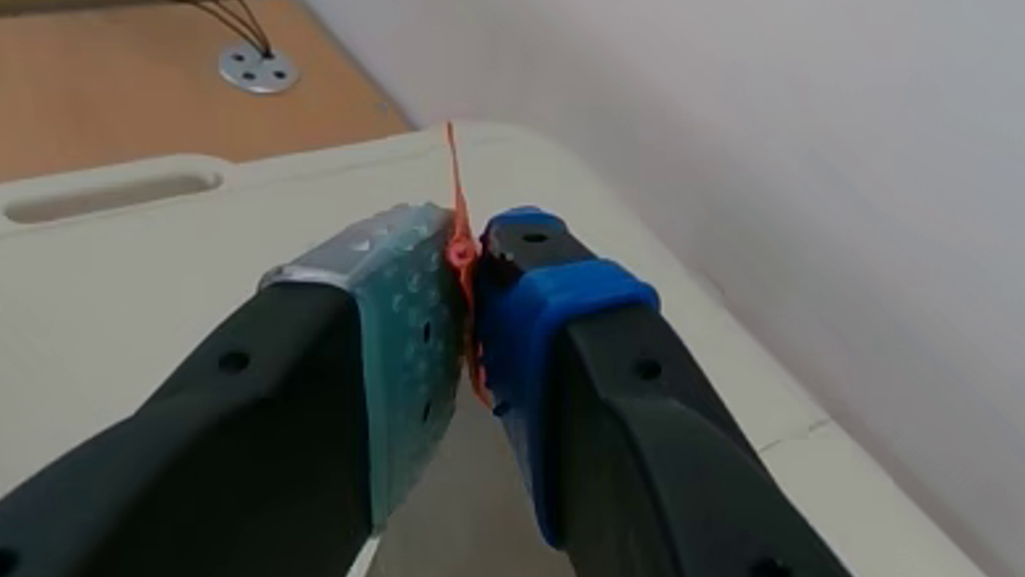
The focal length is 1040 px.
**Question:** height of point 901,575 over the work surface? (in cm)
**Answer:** 0.0 cm

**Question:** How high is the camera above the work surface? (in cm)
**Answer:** 35.7 cm

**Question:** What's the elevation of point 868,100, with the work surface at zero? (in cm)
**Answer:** 9.1 cm

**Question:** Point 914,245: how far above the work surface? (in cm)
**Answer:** 3.4 cm

